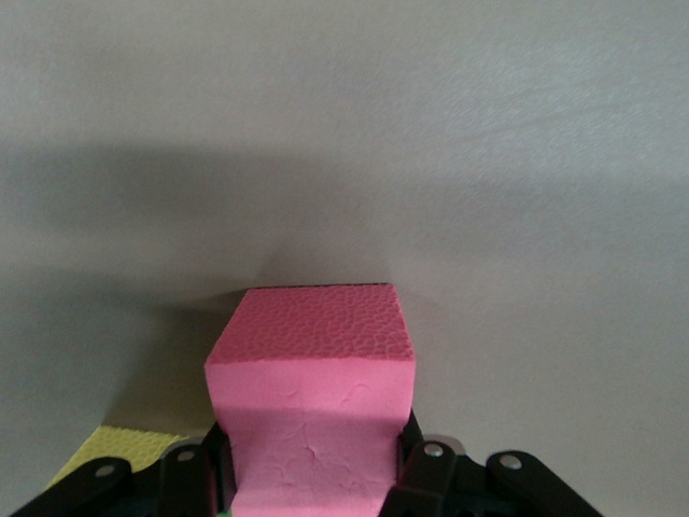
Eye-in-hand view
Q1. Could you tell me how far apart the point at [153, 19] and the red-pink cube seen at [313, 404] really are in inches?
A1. Approximately 5.7 in.

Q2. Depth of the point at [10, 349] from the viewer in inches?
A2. Approximately 7.1 in.

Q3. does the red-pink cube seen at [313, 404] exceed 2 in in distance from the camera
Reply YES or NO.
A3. YES.

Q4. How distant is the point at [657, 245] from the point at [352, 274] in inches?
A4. Approximately 5.0 in.

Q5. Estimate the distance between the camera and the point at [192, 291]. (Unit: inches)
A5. Approximately 6.8 in.

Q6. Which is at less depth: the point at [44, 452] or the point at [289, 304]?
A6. The point at [289, 304].

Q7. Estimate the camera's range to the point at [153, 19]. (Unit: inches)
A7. Approximately 5.9 in.

